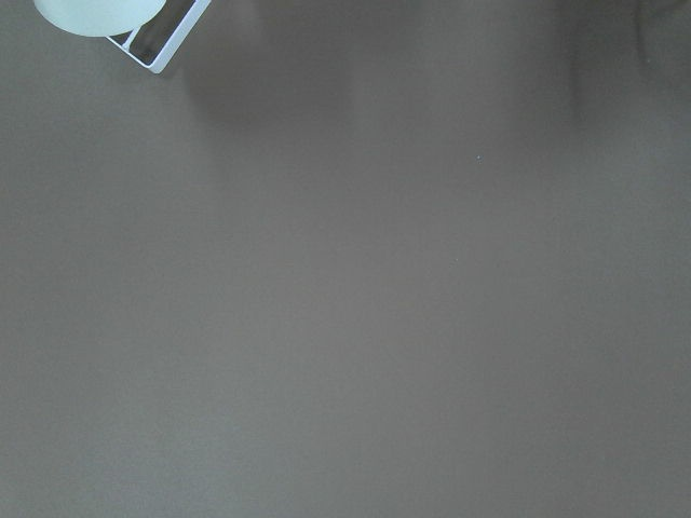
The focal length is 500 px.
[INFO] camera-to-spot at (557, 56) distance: 343 mm.
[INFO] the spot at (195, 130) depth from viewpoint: 368 mm.
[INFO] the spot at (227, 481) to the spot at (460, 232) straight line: 256 mm.
